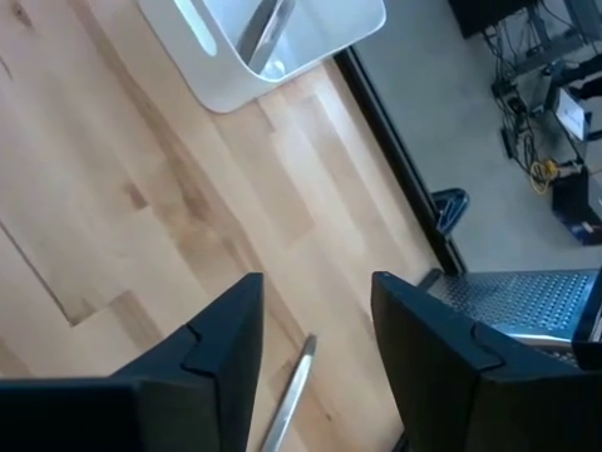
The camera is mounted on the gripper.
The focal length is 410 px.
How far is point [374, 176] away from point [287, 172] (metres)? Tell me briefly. Just about 0.12 meters.
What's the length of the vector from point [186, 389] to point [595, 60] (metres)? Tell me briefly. It comes to 3.54 meters.
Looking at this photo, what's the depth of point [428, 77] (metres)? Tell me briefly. Looks like 2.18 meters.
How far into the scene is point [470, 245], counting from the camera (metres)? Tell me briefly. Depth: 2.13 meters.
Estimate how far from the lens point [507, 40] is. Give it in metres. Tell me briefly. About 2.73 meters.
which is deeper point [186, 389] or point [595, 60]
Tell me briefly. I'd go with point [595, 60].
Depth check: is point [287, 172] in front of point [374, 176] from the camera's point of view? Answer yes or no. yes
